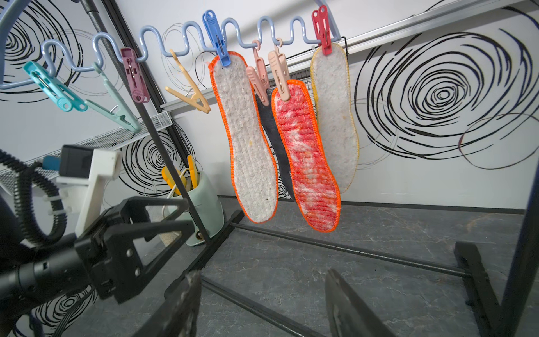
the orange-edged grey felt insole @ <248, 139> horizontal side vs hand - left
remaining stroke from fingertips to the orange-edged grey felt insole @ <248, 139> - 20.2 cm
